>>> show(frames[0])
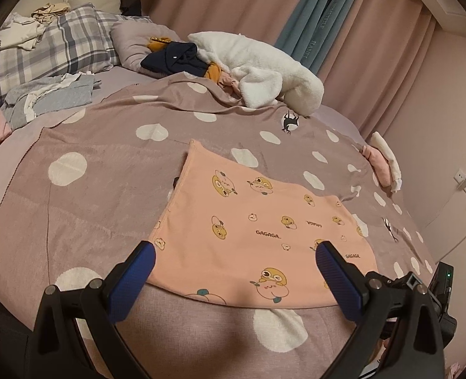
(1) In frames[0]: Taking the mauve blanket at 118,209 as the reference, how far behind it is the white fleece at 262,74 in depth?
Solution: 0.373 m
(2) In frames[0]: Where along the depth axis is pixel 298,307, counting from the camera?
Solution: 0.177 m
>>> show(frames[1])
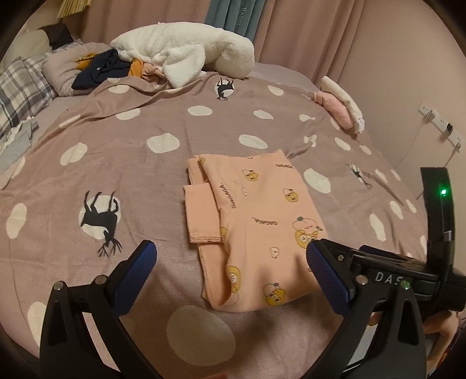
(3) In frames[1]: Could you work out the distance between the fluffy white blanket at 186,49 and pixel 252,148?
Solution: 0.418 m
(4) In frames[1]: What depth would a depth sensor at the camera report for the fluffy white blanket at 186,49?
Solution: 0.430 m
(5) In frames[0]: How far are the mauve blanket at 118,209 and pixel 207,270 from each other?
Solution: 0.121 m
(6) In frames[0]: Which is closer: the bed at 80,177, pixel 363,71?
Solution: the bed at 80,177
